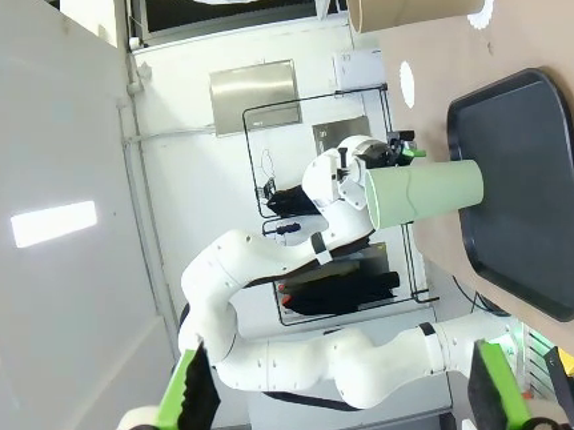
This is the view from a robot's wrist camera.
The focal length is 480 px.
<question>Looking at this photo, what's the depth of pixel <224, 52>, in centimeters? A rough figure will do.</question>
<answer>424</answer>
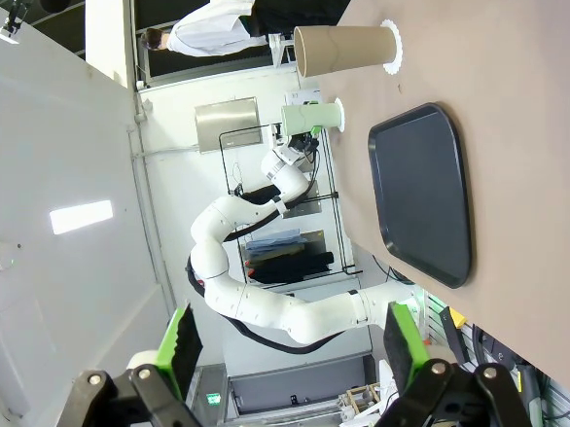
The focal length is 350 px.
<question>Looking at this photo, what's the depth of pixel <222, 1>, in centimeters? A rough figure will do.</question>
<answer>198</answer>
